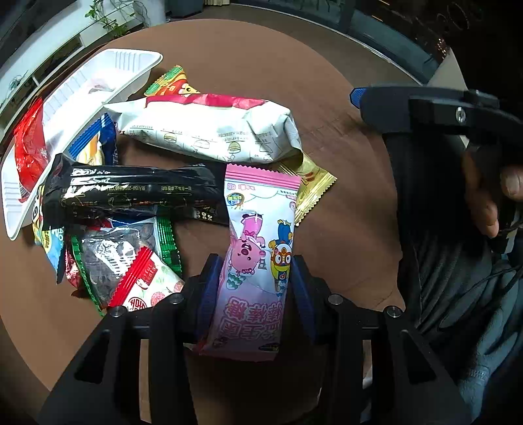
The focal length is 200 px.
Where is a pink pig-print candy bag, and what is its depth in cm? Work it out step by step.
Position in the image: (260, 198)
Endpoints: (224, 260), (289, 269)
Apparent size = √((289 - 224)² + (269 - 260)²) = 66 px
Physical size ≈ 3.4 cm
Depth = focal length · physical size / apparent size = 200 · 3.4 / 66 = 10.3 cm
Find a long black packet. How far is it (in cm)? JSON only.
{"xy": [102, 196], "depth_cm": 10.0}
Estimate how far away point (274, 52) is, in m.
0.225
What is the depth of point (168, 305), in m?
0.067
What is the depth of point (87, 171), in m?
0.099
